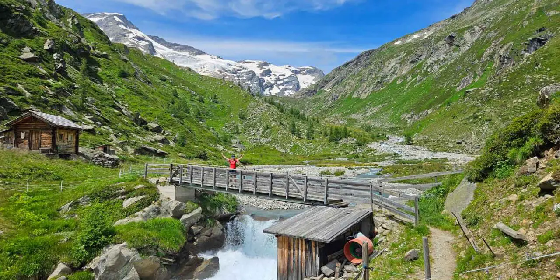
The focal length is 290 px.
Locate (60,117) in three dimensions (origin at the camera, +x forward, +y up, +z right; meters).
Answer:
(37.66, 2.88, -28.13)

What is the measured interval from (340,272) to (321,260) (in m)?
1.14

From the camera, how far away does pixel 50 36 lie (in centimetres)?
7375

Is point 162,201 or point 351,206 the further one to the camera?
point 162,201

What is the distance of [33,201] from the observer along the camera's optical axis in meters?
23.5

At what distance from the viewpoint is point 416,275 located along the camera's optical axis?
1235 cm

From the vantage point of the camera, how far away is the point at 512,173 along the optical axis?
1498cm

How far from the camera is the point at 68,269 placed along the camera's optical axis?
60.3ft

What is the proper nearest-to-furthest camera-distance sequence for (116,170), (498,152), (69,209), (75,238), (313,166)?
1. (498,152)
2. (75,238)
3. (69,209)
4. (116,170)
5. (313,166)

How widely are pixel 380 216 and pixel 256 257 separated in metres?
12.3

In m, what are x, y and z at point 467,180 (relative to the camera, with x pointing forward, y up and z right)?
(18.53, -2.52, 11.81)

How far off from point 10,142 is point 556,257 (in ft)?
154

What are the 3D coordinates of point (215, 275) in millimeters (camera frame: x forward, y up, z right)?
(22500, -10386, -4967)

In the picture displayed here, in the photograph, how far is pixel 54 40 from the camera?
71.4 meters

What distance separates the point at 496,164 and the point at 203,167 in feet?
75.2

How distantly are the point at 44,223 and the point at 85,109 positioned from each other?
41419 millimetres

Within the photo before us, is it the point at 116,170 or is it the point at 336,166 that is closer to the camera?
the point at 116,170

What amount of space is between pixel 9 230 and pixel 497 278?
2727 cm

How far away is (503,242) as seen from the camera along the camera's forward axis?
10.7 metres

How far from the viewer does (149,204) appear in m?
26.2

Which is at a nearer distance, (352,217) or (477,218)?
(477,218)

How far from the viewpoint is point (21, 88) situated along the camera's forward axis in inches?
1809

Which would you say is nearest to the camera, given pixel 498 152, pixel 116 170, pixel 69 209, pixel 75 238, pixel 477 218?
pixel 477 218
